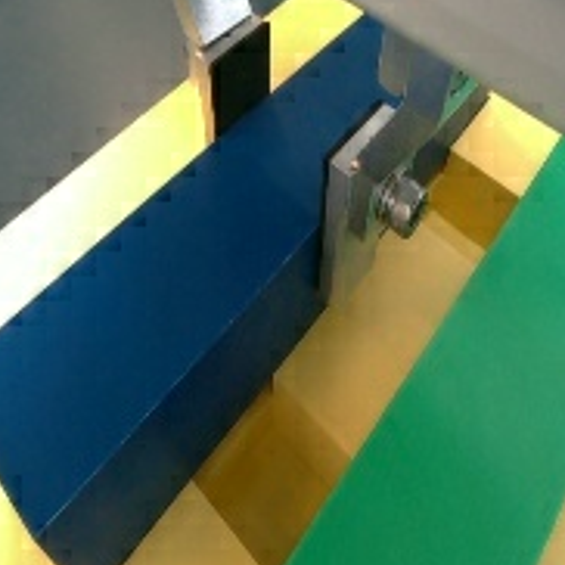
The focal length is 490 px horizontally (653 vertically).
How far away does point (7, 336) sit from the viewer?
10.3 centimetres

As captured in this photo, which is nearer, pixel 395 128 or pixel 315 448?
pixel 395 128

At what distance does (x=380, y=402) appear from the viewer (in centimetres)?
13.9

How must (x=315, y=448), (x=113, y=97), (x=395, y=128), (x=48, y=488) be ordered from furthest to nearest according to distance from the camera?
(x=113, y=97)
(x=315, y=448)
(x=395, y=128)
(x=48, y=488)

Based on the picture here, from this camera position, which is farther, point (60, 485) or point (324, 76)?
point (324, 76)

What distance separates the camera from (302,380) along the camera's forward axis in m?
0.14

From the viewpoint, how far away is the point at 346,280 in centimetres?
12.8

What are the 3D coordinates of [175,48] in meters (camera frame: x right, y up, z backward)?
(-0.067, 0.110, -0.308)

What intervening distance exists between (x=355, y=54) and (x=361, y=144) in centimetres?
5.5

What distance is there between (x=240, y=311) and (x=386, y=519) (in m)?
0.04

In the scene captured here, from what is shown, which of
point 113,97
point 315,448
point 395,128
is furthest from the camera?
point 113,97

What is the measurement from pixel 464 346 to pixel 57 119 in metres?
0.25

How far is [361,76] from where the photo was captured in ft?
0.49

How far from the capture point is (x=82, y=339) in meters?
0.10

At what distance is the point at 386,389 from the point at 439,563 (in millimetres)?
51

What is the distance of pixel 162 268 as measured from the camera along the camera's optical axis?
4.48 inches

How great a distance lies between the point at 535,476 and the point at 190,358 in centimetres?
7.6

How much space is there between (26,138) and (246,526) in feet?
0.69

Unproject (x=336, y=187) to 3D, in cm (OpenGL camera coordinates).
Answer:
(1.2, 1.6, -11.1)

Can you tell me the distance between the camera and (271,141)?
0.447 feet

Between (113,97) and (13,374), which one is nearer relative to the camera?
(13,374)

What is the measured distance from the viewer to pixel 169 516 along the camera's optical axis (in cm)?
12.2

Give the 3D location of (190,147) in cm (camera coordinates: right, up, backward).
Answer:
(-3.5, 3.8, -18.6)
